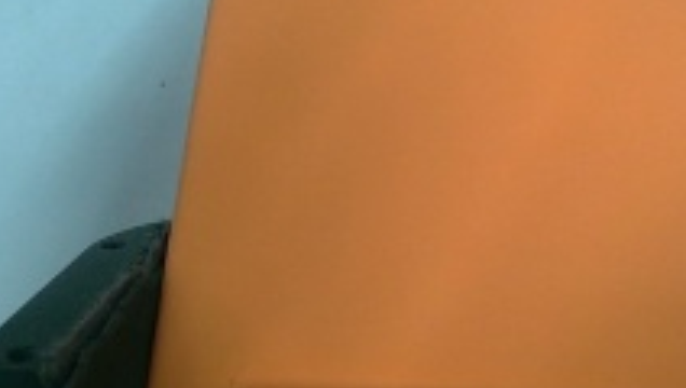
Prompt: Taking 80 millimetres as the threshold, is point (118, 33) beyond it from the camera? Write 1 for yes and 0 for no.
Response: 1

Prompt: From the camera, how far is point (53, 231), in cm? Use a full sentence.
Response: From where the picture was taken, point (53, 231) is about 17.1 centimetres away.

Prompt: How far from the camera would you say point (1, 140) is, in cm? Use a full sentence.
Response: Along the camera's viewing axis, point (1, 140) is 17.9 centimetres out.

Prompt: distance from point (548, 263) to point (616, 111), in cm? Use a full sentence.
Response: The actual distance between point (548, 263) and point (616, 111) is close to 2.0 centimetres.

